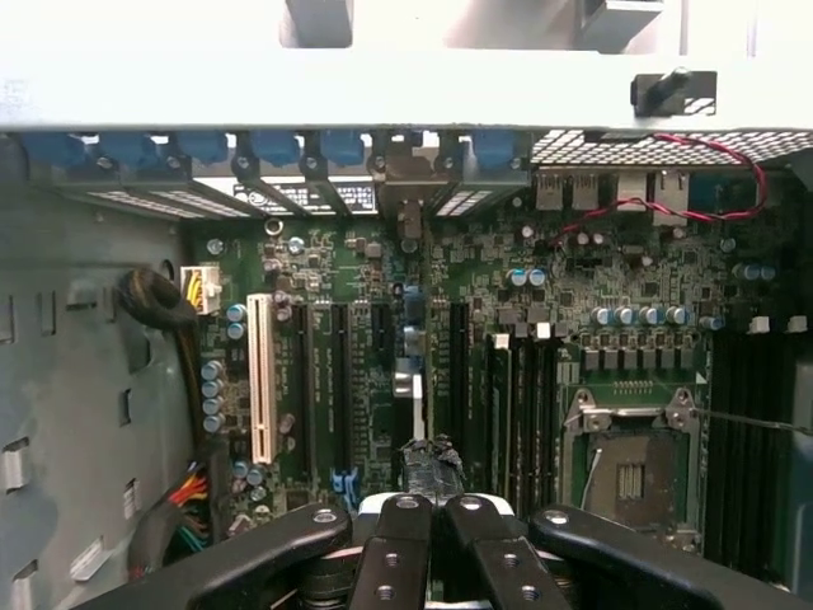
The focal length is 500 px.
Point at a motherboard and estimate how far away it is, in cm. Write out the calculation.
Location: (503, 333)
Endpoints: (203, 360), (712, 363)
Apparent size = sqrt((712 - 203)^2 + (363 - 360)^2) = 509 px
Physical size ≈ 27.3 cm
Distance from the camera = focal length * physical size / apparent size = 500 * 27.3 / 509 = 26.8 cm
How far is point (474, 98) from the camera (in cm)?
10.9
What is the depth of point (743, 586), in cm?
7.8
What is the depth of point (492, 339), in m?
0.263
